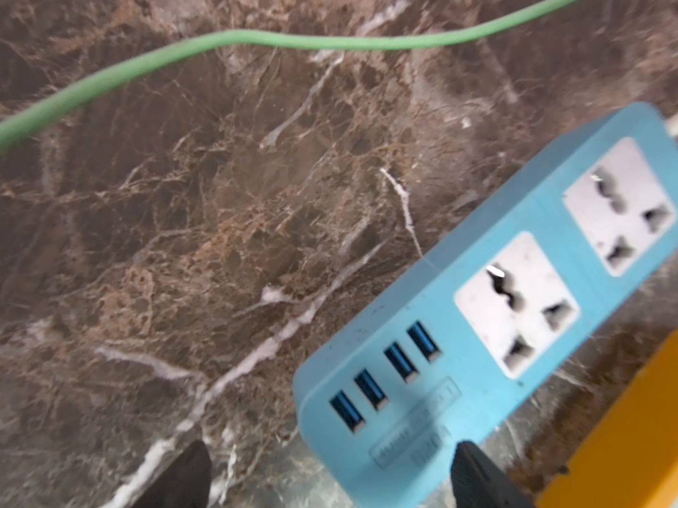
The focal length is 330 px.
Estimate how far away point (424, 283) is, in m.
0.107
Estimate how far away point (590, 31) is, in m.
0.146
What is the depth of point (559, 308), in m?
0.110
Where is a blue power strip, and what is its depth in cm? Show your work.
Location: (496, 315)
Edge pixels: (327, 467), (667, 132)
Size in pixels = sqrt((667 - 327)**2 + (467 - 132)**2) = 477 px
Physical size ~ 15.8 cm
Distance from the camera = focal length * physical size / size in pixels = 330 * 15.8 / 477 = 10.9 cm
